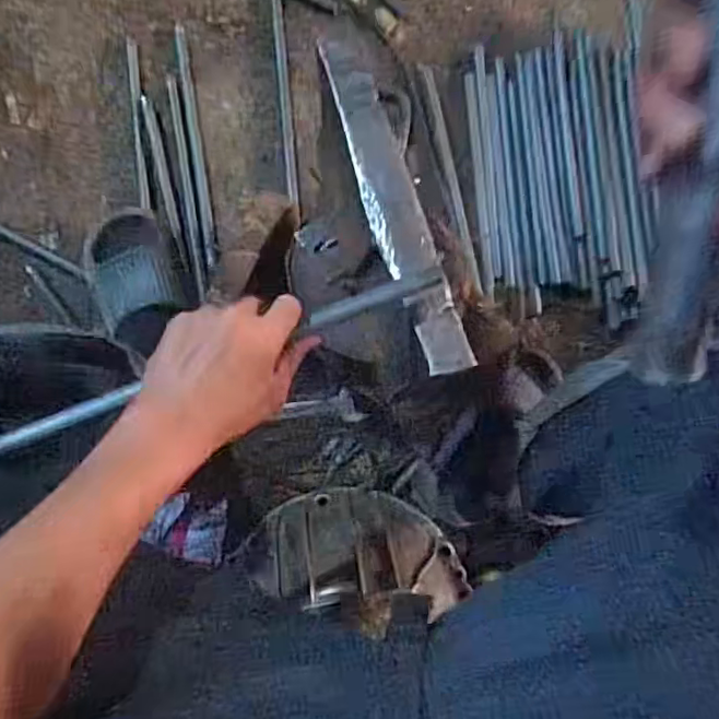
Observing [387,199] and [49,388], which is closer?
[387,199]

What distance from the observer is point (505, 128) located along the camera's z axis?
2.971 ft

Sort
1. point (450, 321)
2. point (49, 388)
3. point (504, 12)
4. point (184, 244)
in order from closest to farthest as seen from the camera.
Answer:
point (450, 321) → point (49, 388) → point (184, 244) → point (504, 12)

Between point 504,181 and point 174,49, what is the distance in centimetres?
48.4

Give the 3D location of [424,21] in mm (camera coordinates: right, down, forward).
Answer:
(93, -484, 918)

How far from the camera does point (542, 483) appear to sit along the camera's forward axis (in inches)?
24.95

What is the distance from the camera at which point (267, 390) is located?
1.403 ft

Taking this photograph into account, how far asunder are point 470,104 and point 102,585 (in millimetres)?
800

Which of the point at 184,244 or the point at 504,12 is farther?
the point at 504,12

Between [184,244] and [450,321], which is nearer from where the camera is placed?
[450,321]

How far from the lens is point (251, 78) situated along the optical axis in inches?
34.63

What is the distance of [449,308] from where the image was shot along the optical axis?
517mm

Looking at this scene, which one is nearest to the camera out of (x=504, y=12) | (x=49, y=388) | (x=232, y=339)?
(x=232, y=339)

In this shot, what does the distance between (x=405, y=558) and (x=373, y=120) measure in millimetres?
463

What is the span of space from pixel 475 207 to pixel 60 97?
572mm

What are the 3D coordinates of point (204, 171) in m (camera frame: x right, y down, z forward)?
(-0.206, -0.251, 0.854)

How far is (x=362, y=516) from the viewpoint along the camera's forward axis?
0.776 meters

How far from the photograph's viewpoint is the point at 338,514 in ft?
2.557

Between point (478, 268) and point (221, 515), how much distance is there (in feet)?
1.562

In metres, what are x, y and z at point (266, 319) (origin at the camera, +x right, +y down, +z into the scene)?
(-0.063, -0.027, 0.430)

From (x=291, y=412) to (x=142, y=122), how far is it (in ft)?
1.398

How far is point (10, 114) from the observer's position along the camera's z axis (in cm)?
84.0

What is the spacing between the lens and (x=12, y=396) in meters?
0.629
